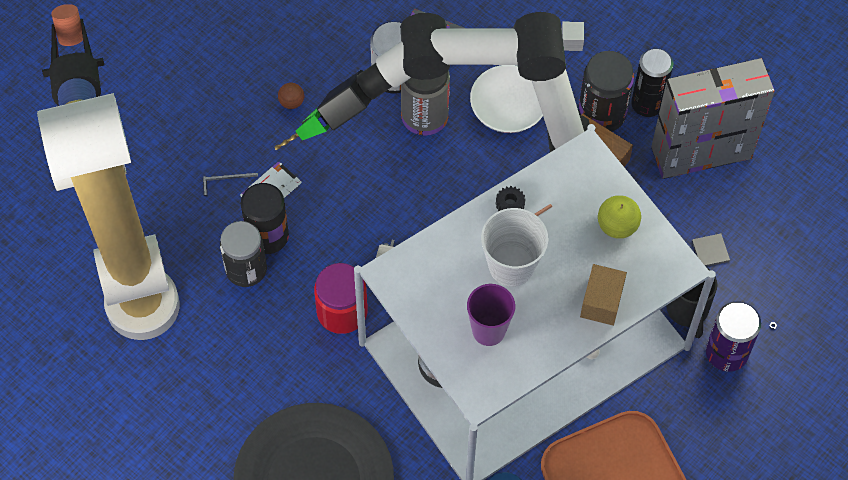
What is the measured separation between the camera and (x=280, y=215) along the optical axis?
2873mm

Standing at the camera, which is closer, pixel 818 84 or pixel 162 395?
pixel 162 395

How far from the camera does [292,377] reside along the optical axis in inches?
113.23

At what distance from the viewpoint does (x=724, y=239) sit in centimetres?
298.1

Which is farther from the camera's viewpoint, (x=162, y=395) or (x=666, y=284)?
(x=162, y=395)

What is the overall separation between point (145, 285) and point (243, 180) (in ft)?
1.05

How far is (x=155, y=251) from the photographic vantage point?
2771 millimetres

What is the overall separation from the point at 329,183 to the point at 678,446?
69.0 cm

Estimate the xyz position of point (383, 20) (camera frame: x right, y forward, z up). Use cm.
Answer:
(-6.7, 315.6, 36.5)

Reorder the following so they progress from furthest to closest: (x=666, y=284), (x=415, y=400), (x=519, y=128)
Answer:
(x=519, y=128)
(x=415, y=400)
(x=666, y=284)

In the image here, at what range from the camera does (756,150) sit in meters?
3.05

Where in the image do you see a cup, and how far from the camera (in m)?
(513, 245), 2.672 m

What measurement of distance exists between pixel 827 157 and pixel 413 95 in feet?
2.22

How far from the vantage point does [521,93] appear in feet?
10.14

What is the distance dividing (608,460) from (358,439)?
372 mm

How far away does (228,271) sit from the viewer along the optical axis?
2907 millimetres

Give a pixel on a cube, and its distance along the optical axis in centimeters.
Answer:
(573, 36), 310.3 centimeters

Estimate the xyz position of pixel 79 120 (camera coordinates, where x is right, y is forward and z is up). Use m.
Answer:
(-0.406, 2.237, 0.141)

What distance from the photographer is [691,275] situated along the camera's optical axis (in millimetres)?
2659
